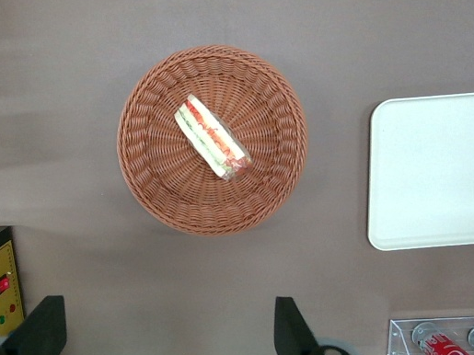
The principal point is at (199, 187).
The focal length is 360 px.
In the camera's frame, with x right, y down, z forward, what is the (x, y, z) position of the sandwich in metres?
[0.019, -0.070, 0.506]
